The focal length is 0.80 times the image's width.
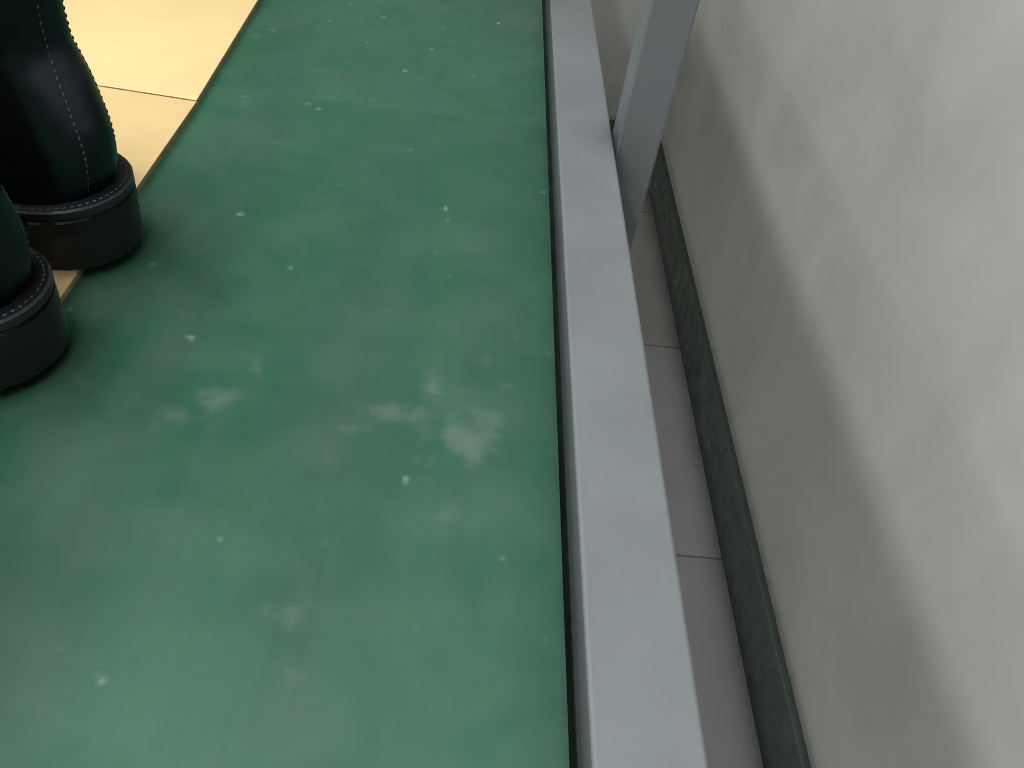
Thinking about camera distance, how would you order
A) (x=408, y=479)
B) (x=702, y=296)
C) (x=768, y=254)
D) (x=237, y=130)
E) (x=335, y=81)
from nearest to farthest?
(x=408, y=479)
(x=237, y=130)
(x=335, y=81)
(x=768, y=254)
(x=702, y=296)

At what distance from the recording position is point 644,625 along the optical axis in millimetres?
309

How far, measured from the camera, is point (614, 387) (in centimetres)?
40.0

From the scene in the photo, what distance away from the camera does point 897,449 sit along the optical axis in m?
0.92

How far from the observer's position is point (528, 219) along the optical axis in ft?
1.74

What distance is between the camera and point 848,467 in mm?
1020

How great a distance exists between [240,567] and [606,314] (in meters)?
0.22

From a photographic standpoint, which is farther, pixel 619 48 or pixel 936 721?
pixel 619 48

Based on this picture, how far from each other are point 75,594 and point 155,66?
441mm

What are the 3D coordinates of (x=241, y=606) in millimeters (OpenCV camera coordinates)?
(-104, 85, 314)

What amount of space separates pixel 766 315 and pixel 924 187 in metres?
0.44

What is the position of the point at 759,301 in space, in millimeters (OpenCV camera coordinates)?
(414, -138, 1374)

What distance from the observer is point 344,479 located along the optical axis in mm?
364

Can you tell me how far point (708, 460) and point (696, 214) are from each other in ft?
1.92

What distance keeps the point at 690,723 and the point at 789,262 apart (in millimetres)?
1090

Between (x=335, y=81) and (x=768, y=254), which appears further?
(x=768, y=254)

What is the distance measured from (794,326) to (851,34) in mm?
409

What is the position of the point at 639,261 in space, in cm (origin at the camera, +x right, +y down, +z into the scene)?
(30.9, -29.7, 199.2)

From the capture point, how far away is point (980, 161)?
819mm

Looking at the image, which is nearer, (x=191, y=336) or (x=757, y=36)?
(x=191, y=336)

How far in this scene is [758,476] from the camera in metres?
1.30

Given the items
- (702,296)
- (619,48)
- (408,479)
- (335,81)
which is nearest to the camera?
(408,479)

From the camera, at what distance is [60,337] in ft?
1.26
